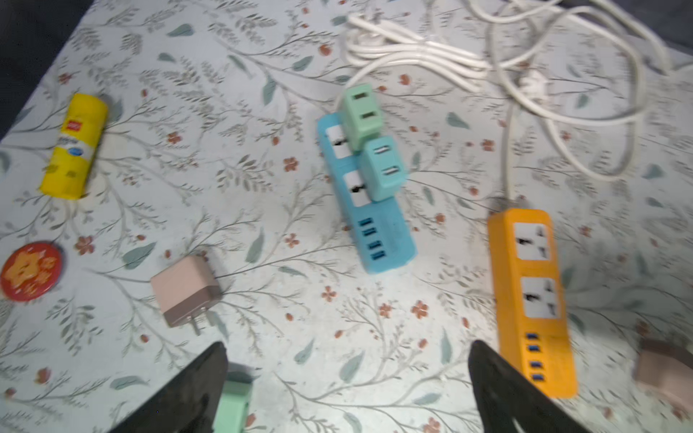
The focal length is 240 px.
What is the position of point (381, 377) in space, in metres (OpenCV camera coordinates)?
(0.032, 0.142, 0.230)

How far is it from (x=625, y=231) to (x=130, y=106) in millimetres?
581

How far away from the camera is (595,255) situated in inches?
10.85

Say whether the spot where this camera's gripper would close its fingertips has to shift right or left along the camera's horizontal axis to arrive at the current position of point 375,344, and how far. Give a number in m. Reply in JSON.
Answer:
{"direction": "right", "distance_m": 0.028}

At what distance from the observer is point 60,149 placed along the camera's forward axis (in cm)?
22.8

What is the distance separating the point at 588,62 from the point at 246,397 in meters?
0.557

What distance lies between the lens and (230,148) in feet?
0.878

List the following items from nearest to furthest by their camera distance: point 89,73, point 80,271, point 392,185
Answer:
1. point 392,185
2. point 80,271
3. point 89,73

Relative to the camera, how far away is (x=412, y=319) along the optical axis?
9.58 inches

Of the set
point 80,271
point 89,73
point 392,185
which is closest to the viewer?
point 392,185

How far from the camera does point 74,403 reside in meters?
0.206

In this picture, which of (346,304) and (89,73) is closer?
(346,304)

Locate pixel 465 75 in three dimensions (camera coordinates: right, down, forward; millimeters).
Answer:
(141, -156, 289)

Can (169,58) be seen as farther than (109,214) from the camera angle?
Yes

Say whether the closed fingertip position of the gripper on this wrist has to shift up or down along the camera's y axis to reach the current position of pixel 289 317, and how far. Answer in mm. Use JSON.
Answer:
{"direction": "down", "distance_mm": 40}

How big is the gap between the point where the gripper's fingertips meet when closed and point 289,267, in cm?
16.1

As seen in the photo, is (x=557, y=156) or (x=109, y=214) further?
(x=557, y=156)

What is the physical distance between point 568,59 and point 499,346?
1.219 ft

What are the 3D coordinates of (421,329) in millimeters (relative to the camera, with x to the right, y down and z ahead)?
(74, 106, 242)

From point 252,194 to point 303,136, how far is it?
0.083 metres

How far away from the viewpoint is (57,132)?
0.829ft

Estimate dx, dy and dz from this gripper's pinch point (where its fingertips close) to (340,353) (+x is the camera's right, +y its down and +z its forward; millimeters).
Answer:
(-5, 71, 137)

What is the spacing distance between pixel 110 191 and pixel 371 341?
0.297m

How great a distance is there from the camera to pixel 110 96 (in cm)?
26.9

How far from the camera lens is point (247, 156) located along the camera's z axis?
267 millimetres

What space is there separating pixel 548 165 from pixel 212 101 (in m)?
0.406

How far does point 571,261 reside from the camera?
0.891ft
